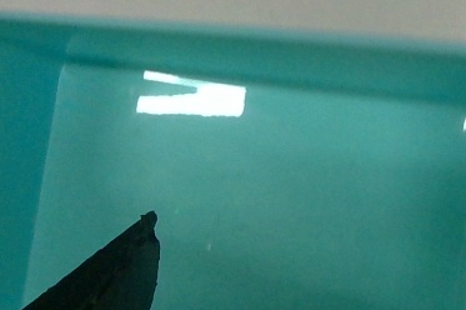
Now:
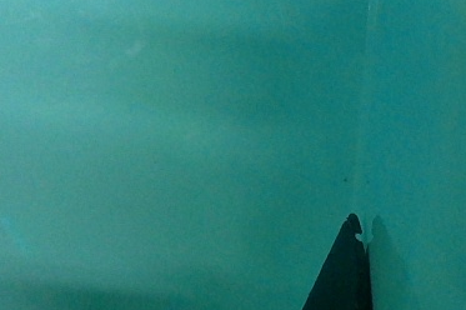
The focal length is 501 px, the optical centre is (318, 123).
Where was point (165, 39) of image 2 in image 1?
[384, 179]
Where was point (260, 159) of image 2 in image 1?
[430, 239]
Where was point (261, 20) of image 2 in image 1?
[430, 170]
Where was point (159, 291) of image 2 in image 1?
out of view
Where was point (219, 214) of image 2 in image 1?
[409, 268]
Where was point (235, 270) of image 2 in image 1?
[417, 300]
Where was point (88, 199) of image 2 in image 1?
[341, 259]
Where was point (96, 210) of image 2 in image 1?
[345, 265]
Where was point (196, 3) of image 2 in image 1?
[399, 162]
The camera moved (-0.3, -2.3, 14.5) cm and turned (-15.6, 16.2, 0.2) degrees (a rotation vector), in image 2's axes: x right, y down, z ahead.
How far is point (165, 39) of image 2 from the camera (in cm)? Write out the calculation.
Same point in image 1: (384, 179)
Lens distortion: small
Without the rotation = (384, 179) rotated by (15.6, -16.2, -0.2) degrees = (240, 41)
Parallax in x = 240 - 165 = 75 px
Pixels from centre = 240 - 318 = -78 px
Depth = (focal length * move right - pixels from centre * move ahead) / parallax = (501 * (-0.3) - (-78) * 14.5) / 75 = (-150.3 - (-1131)) / 75 = 980.7 / 75 = 13.1 cm
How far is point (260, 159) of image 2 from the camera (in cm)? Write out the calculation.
Same point in image 1: (430, 239)
Lens distortion: small
Without the rotation = (430, 239) rotated by (15.6, -16.2, -0.2) degrees = (285, 99)
Parallax in y = 99 - 159 = -60 px
Pixels from centre = 99 - 123 = -24 px
Depth = (focal length * move down - pixels from centre * move ahead) / parallax = (501 * (-2.3) - (-24) * 14.5) / (-60) = (-1152.3 - (-348)) / (-60) = -804.3 / (-60) = 13.4 cm
